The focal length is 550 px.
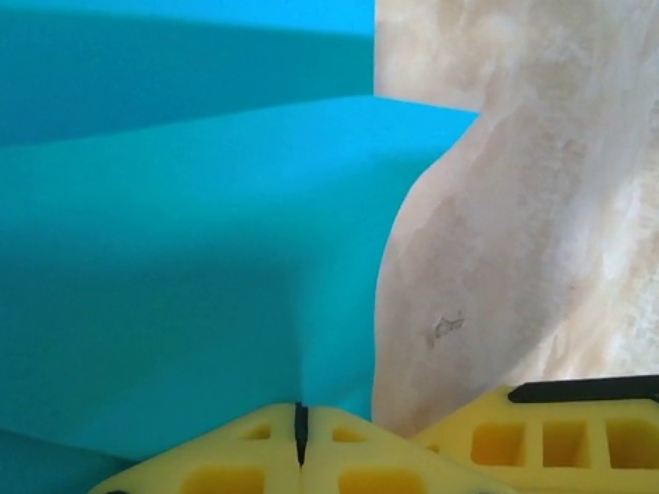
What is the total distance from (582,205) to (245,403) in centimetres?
13.2

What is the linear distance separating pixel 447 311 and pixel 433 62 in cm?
5.5

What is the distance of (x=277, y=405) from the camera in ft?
0.29

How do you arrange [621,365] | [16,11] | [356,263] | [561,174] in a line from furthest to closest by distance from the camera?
1. [621,365]
2. [561,174]
3. [356,263]
4. [16,11]

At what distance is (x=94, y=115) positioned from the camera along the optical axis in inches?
2.31

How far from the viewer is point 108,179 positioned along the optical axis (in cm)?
6.2

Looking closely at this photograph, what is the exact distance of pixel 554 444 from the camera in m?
0.11

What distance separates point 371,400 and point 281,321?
0.120 ft

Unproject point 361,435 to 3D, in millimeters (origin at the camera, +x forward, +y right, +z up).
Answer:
(80, 5, -27)

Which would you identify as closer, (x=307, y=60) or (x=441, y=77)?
(x=307, y=60)

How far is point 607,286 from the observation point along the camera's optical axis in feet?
0.69

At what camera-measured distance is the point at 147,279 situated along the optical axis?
0.07 meters

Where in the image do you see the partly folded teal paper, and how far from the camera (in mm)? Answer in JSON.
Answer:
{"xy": [111, 244], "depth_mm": 64}

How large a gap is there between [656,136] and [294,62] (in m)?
0.19

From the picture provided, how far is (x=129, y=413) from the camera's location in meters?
0.07

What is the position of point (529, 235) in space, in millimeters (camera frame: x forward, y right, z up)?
(151, 54, 3)

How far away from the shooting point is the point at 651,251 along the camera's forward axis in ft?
0.80

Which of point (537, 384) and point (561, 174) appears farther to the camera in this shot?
point (561, 174)
